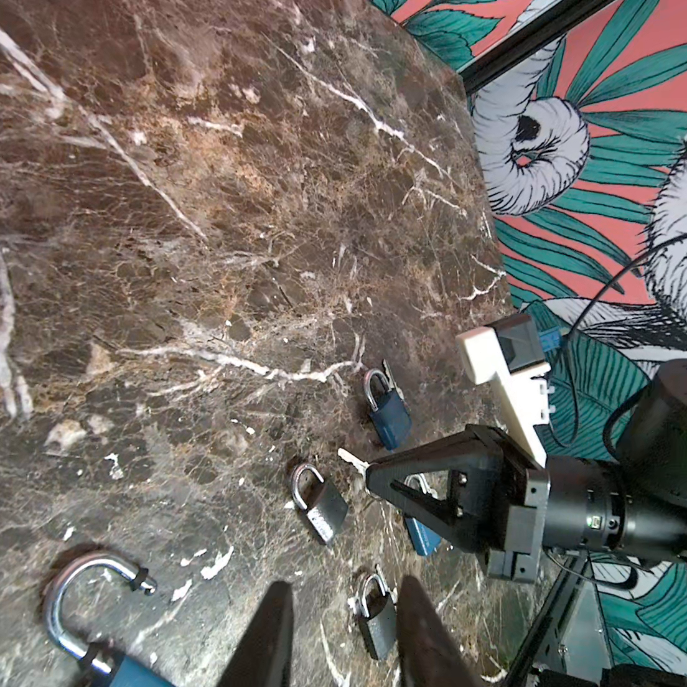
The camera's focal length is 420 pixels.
Determine the left-right offset of the grey padlock seen at (x=378, y=613) from the fingertips. Answer in a sentence.
Lining my fingers up with the grey padlock seen at (x=378, y=613) takes a sideways move of 0.031 meters right.
Is the blue padlock seen at (x=391, y=415) left or right of the gripper, and by how much? Answer in a sentence.
Measured sideways from the fingers, the position of the blue padlock seen at (x=391, y=415) is 0.047 meters right.
Tell me whether the jaws would still fall short of the blue padlock seen at (x=391, y=415) once pushed 0.1 meters along their axis.
yes
how far is the grey padlock seen at (x=378, y=613) off the gripper line vertically in the hand cam
Answer in a sentence.
Viewed through the wrist-mounted camera, the grey padlock seen at (x=378, y=613) is displaced vertically from the gripper's boresight by 0.201 meters down.
